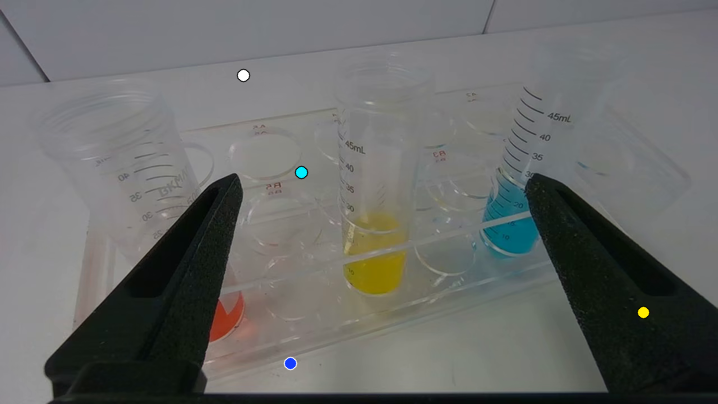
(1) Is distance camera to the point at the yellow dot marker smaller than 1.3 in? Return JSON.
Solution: {"estimate": false}
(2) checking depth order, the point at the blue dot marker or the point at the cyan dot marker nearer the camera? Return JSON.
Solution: {"estimate": "point at the blue dot marker"}
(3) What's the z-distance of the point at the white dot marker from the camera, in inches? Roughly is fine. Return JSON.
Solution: {"estimate_in": 12}
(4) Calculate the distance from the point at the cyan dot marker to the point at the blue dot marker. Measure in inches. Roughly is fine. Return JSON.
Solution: {"estimate_in": 5}
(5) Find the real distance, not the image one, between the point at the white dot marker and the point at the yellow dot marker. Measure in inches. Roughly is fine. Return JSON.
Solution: {"estimate_in": 12}
